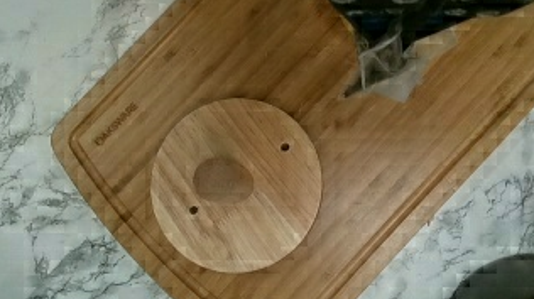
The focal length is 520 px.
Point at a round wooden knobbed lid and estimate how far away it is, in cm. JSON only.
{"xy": [235, 184], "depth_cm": 37.4}
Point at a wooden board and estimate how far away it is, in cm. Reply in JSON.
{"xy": [284, 38], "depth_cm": 46.2}
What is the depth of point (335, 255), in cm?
43.8
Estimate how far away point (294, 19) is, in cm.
46.4
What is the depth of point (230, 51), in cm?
46.5
